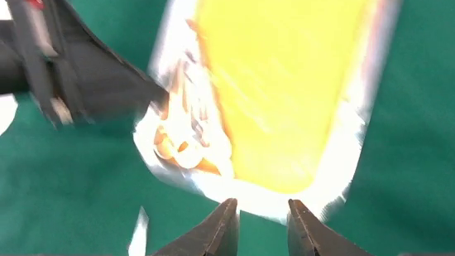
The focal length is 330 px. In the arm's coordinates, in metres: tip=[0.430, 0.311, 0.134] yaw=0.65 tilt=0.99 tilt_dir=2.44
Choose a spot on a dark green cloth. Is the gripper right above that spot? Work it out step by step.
Dark green cloth: at (442, 181)
Where the gripper would land: (303, 195)
Offset right in the picture ≈ 0.102 m
Offset up in the picture ≈ 0.010 m
Picture right, in the arm's axes = (cos(yaw), sin(yaw)) = (cos(0.65), sin(0.65)) = (0.796, 0.605)
Picture up, in the arm's axes = (-sin(yaw), cos(yaw)) = (-0.605, 0.796)
Move = offset right × picture right + offset up × picture up = 0.102 × (0.796, 0.605) + 0.010 × (-0.605, 0.796) = (0.075, 0.070) m
Goal = tip + move = (0.430, 0.311) + (0.075, 0.070) = (0.505, 0.381) m
Distance to move = √(0.075² + 0.070²) = 0.103 m
Lined up (within 0.02 m)? 0.103 ≥ 0.02, so no
